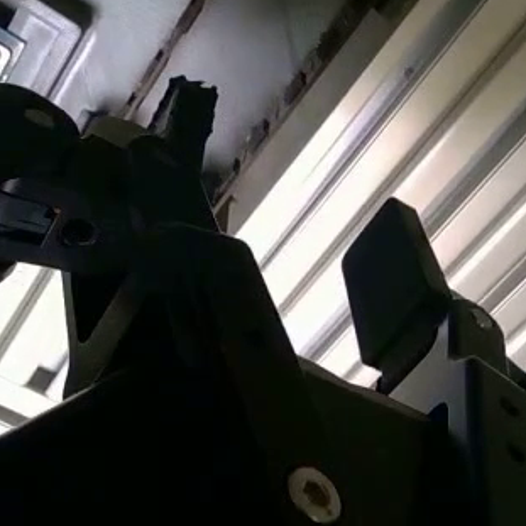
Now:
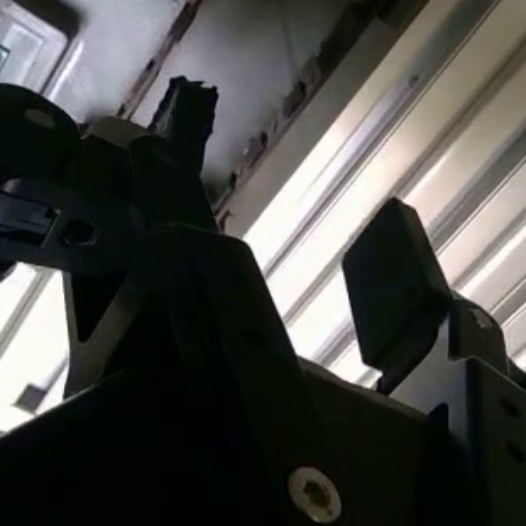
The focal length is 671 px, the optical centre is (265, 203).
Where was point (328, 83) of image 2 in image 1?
[328, 71]
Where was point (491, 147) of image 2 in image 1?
[488, 131]
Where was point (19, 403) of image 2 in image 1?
[29, 384]
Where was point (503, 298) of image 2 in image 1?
[495, 282]
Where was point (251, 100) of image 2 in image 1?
[253, 90]
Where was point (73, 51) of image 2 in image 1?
[86, 42]
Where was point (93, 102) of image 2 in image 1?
[105, 91]
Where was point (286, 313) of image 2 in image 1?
[287, 296]
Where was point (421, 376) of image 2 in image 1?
on the gripper
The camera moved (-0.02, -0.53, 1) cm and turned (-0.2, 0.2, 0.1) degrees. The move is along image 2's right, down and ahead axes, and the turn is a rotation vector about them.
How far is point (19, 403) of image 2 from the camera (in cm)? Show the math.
Match in image 1: (29, 384)
Lens distortion: small
With the camera's turn undone = (29, 384) rotated by (0.2, -0.2, -0.1) degrees = (27, 382)
Parallax in y = 382 - 403 = -21 px
Pixels from centre = 382 - 203 = 179 px
Depth = (focal length · move down - pixels from centre · move ahead) / parallax = (671 · (-0.53) - 179 · 1) / (-21) = (-355.63 - 179) / (-21) = -534.63 / (-21) = 25.5 cm
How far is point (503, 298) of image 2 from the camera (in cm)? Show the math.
Match in image 1: (495, 282)
Lens distortion: small
With the camera's turn undone = (495, 282) rotated by (0.2, -0.2, -0.1) degrees = (492, 279)
Parallax in y = 279 - 298 = -19 px
Pixels from centre = 279 - 203 = 76 px
Depth = (focal length · move down - pixels from centre · move ahead) / parallax = (671 · (-0.53) - 76 · 1) / (-19) = (-355.63 - 76) / (-19) = -431.63 / (-19) = 22.7 cm
